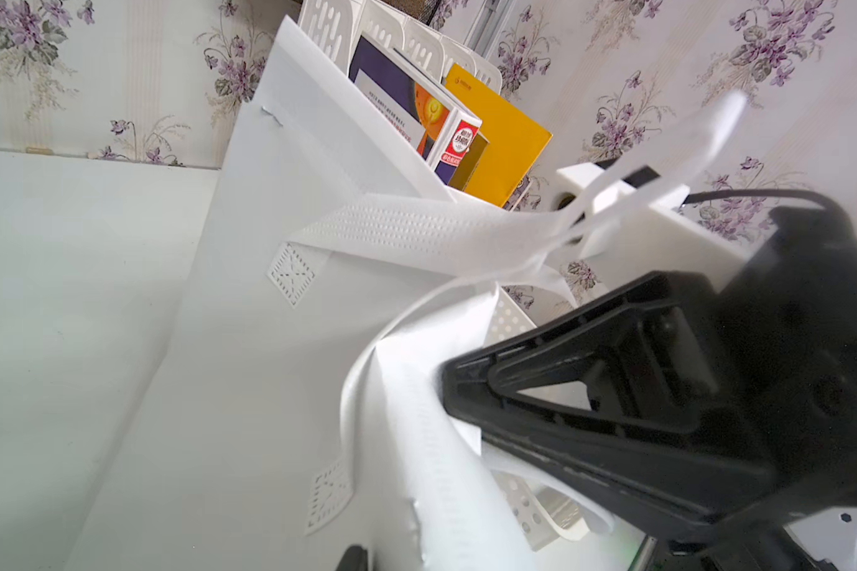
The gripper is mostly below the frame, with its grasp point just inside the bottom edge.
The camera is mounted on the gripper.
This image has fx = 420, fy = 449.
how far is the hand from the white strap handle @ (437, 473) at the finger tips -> 2.2 cm
